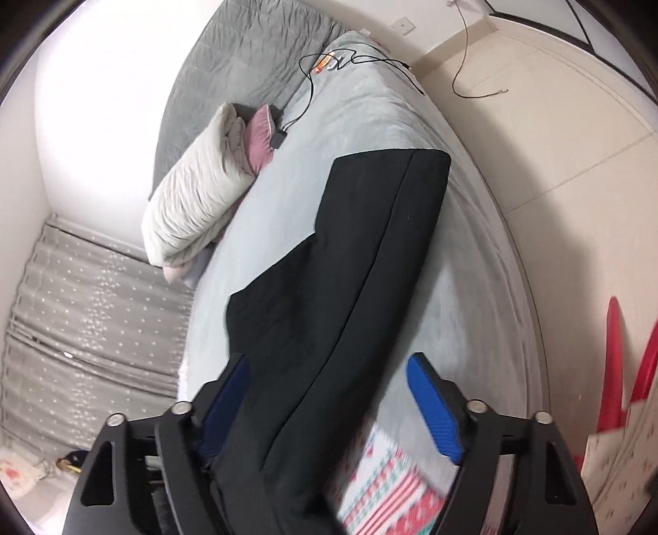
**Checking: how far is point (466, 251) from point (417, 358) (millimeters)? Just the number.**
79

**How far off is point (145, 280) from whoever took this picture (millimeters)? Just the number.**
2098

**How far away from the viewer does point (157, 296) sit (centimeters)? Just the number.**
212.7

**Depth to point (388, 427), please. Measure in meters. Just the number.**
0.126

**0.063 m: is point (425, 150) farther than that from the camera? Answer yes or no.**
Yes.

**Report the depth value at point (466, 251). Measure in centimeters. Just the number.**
14.2

